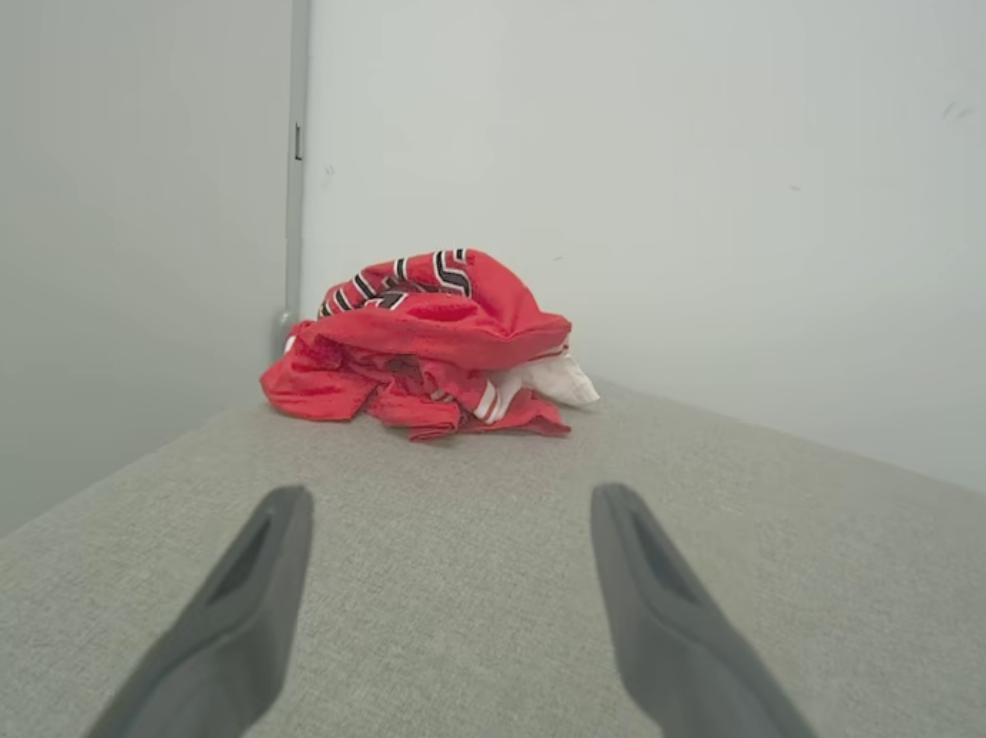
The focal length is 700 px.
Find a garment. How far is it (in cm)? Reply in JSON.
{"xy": [423, 341], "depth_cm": 40.4}
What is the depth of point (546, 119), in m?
0.72
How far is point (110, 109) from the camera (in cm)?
59.1
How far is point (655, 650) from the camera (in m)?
0.08
